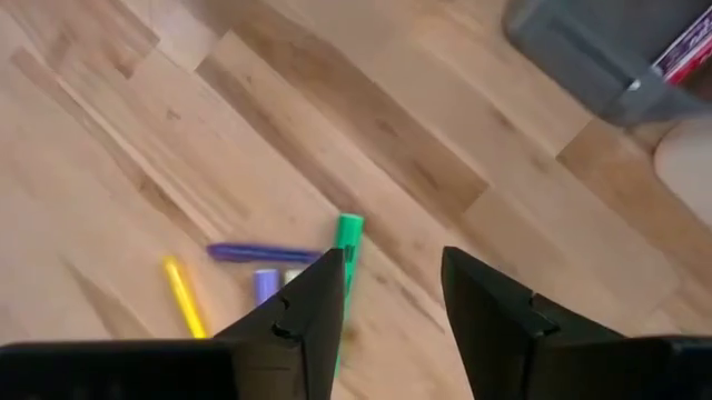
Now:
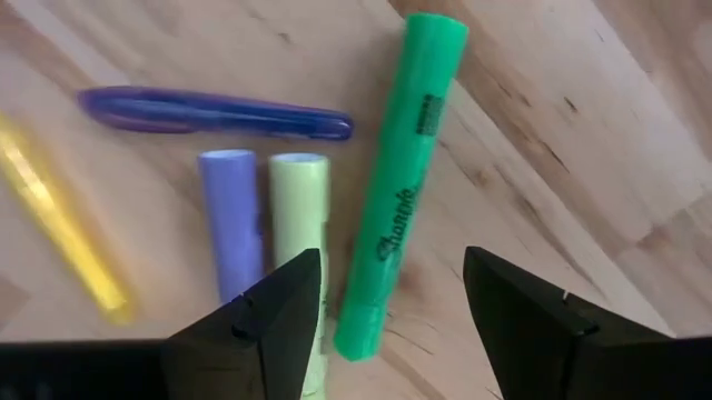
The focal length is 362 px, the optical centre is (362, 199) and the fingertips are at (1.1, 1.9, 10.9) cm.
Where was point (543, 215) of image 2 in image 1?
[417, 299]
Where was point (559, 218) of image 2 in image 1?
[425, 301]
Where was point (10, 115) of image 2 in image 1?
[175, 255]
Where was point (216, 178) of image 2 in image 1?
[259, 282]
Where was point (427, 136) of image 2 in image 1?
[349, 261]
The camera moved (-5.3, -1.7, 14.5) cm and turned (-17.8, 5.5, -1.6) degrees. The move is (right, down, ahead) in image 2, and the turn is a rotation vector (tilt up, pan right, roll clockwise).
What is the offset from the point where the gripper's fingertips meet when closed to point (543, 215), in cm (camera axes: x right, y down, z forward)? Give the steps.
Same point in image 1: (417, 299)
Lens distortion: small
Without the rotation = (417, 299) rotated by (17.8, -5.5, 1.6) degrees = (379, 185)
Parallax in x = 379 − 543 = -164 px
Pixels from centre = 379 − 362 = 17 px
Depth = (focal length × move right − pixels from centre × move ahead) / parallax = (362 × (-5.3) − 17 × 14.5) / (-164) = (-1918.6 − 246.5) / (-164) = -2165.1 / (-164) = 13.2 cm
Right of the camera = (x − centre x) × depth / focal length = (543 − 362) × 13.2 / 362 = 6.6 cm
Down from the camera = (y − centre y) × depth / focal length = (215 − 199) × 13.2 / 362 = 0.6 cm
Offset = (right, down, depth) − fingertips = (6.6, 0.6, 13.2) − (1.1, 1.9, 10.9) = (5.5, -1.3, 2.3) cm
Between the fingers? no
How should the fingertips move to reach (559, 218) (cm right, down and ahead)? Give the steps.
Same point in image 1: (425, 301)
Lens distortion: small
Without the rotation = (425, 301) rotated by (17.8, -5.5, 1.6) degrees = (387, 187)
Parallax in x = 387 − 559 = -172 px
Pixels from centre = 387 − 362 = 25 px
Depth = (focal length × move right − pixels from centre × move ahead) / parallax = (362 × (-5.3) − 25 × 14.5) / (-172) = (-1918.6 − 362.5) / (-172) = -2281.1 / (-172) = 13.3 cm
Right of the camera = (x − centre x) × depth / focal length = (559 − 362) × 13.3 / 362 = 7.2 cm
Down from the camera = (y − centre y) × depth / focal length = (218 − 199) × 13.3 / 362 = 0.7 cm
Offset = (right, down, depth) − fingertips = (7.2, 0.7, 13.3) − (1.1, 1.9, 10.9) = (6.1, -1.2, 2.4) cm
Between the fingers? no
